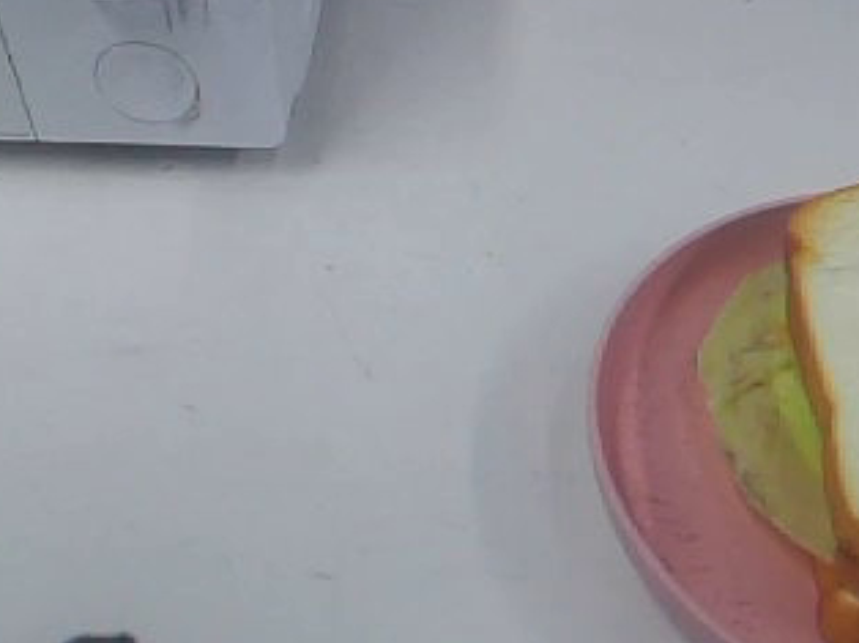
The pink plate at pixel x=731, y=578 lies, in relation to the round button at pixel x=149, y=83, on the right side of it in the image.
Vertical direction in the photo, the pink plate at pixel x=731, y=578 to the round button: up.
